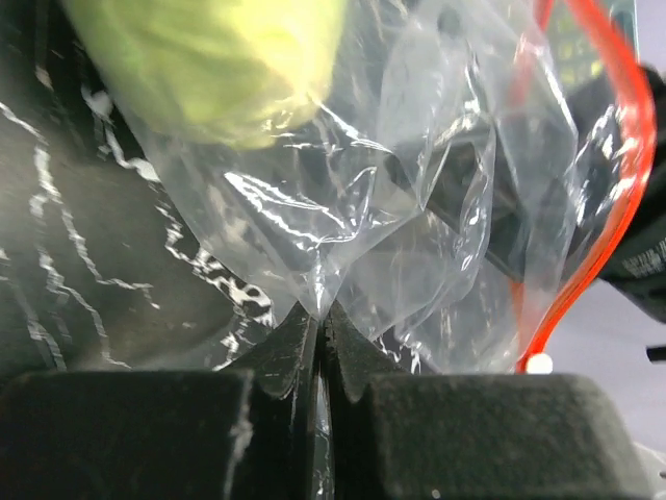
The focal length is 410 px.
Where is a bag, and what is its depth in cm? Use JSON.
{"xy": [393, 158], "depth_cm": 18.1}
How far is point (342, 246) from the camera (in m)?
0.185
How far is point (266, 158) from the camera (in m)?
0.173
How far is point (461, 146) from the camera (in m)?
0.178
